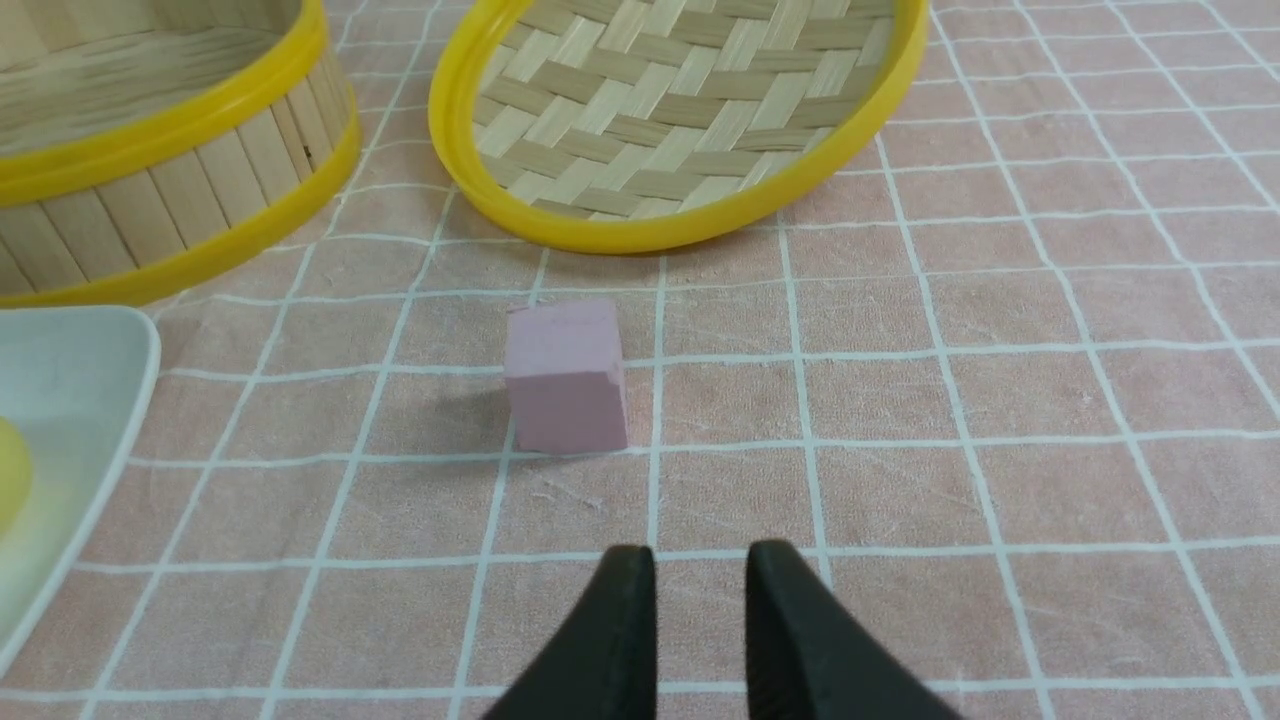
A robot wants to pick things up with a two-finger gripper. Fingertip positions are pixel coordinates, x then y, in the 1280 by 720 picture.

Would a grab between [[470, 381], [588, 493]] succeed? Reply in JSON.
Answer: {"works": false, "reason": "slips"}

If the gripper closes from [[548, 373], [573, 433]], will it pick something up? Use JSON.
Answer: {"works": false, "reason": "too_narrow"}

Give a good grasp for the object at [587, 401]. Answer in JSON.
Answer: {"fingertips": [[488, 405], [659, 391]]}

